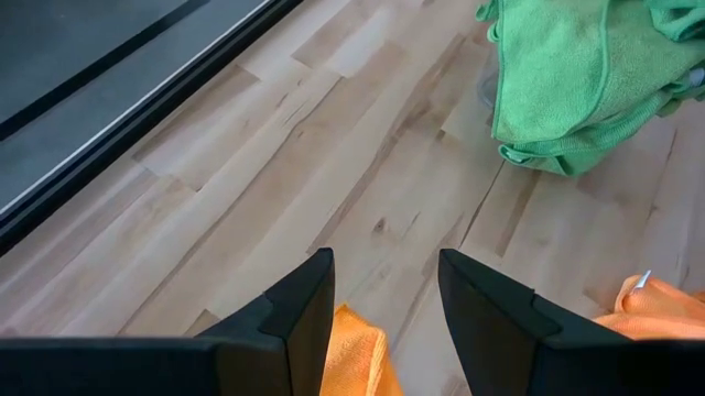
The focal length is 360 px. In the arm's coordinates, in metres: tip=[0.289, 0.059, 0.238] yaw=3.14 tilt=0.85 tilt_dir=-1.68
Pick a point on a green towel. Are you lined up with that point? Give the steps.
Green towel: at (596, 70)
Where the gripper would land, going straight down: (335, 349)
Gap right in the image ≈ 0.222 m
Gap up in the image ≈ 0.221 m
Image right, in the arm's axes = (cos(yaw), sin(yaw)) = (cos(3.14), sin(3.14)) = (-1.000, 0.002)
Image up, in the arm's axes = (-sin(yaw), cos(yaw)) = (-0.002, -1.000)
Move = gap right · image right + gap up · image up = 0.222 · (-1.000, 0.002) + 0.221 · (-0.002, -1.000) = (-0.222, -0.221) m
Target = tip + move = (0.289, 0.059) + (-0.222, -0.221) = (0.067, -0.162) m
Length of the move = √((-0.222)² + (-0.221)²) = 0.313 m
Lined up (within 0.02 m)? 0.313 ≥ 0.02, so no
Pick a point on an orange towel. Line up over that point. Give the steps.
Orange towel: at (358, 373)
Where the gripper would land, going straight down: (335, 349)
Gap right in the image ≈ 0.019 m
Gap up in the image ≈ -0.021 m
Image right, in the arm's axes = (cos(yaw), sin(yaw)) = (cos(3.14), sin(3.14)) = (-1.000, 0.002)
Image up, in the arm's axes = (-sin(yaw), cos(yaw)) = (-0.002, -1.000)
Move = gap right · image right + gap up · image up = 0.019 · (-1.000, 0.002) + (-0.021) · (-0.002, -1.000) = (-0.019, 0.021) m
Target = tip + move = (0.289, 0.059) + (-0.019, 0.021) = (0.270, 0.080) m
Length of the move = √((-0.019)² + 0.021²) = 0.028 m
Lined up before moving (within 0.02 m)? 0.028 ≥ 0.02, so no
